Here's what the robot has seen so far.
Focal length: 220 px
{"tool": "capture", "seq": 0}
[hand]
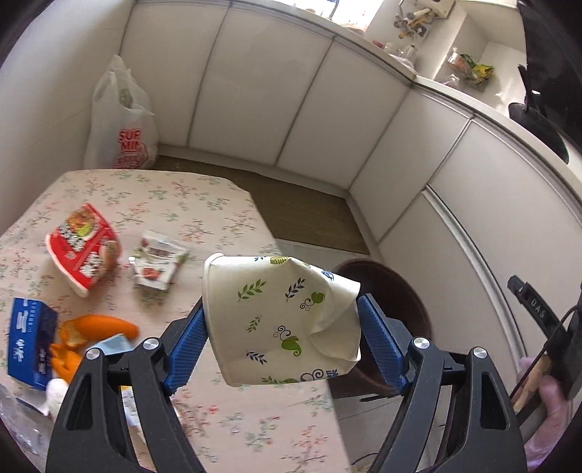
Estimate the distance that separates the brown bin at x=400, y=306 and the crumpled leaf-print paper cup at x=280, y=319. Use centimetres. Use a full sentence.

A straight line from the brown bin at x=400, y=306 to the crumpled leaf-print paper cup at x=280, y=319 would be 42.1 cm long.

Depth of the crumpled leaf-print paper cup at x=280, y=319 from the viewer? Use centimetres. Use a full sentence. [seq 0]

The distance between the camera and the crumpled leaf-print paper cup at x=280, y=319 comes out to 10.2 cm.

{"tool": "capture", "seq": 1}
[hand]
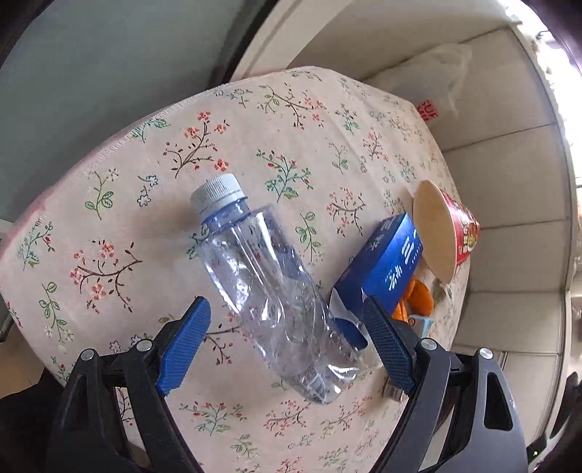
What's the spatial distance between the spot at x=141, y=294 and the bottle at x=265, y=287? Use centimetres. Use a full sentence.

Measured point to point, the spot at x=141, y=294 and the bottle at x=265, y=287 are 8.6 cm apart.

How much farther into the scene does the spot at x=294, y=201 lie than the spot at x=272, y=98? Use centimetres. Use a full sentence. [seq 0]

Relative to the camera, the spot at x=294, y=201 is deeper than the spot at x=272, y=98 by 24.9 cm.

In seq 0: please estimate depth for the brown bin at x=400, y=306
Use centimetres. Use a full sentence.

The camera depth at the brown bin at x=400, y=306 is 42.6 cm.

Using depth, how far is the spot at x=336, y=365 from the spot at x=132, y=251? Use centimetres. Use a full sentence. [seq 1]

A straight line from the spot at x=336, y=365 to the spot at x=132, y=251 would be 16.3 cm long.

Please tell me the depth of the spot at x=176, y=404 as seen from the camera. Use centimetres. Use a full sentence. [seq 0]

The distance from the camera to the spot at x=176, y=404 is 17.2 cm.

